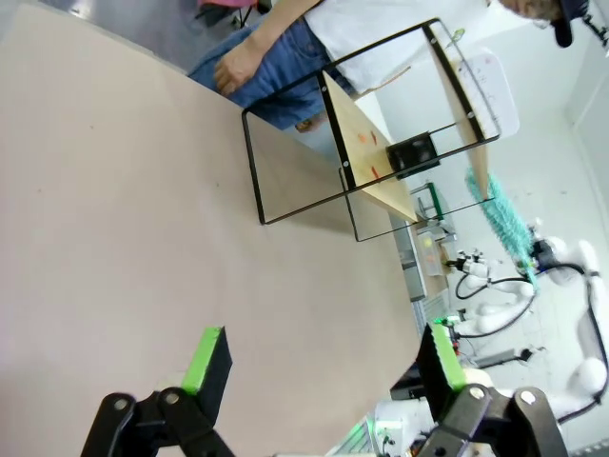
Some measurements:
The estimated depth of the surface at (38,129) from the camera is 244 millimeters.
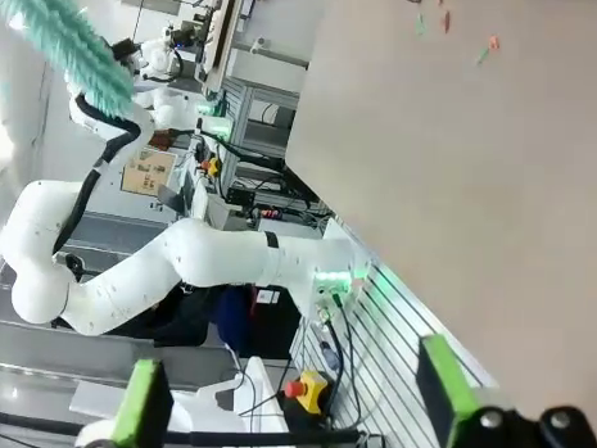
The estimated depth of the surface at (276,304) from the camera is 2480 millimeters.
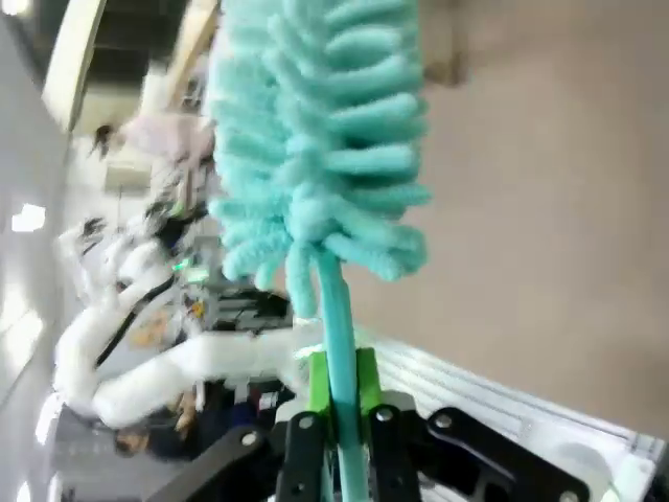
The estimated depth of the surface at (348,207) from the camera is 104 millimeters.
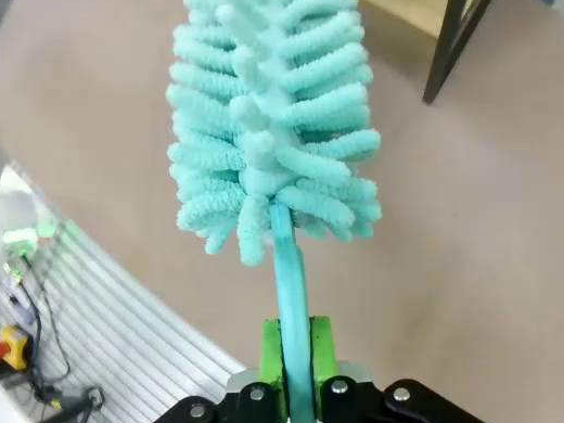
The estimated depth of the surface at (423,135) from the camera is 409 millimeters.
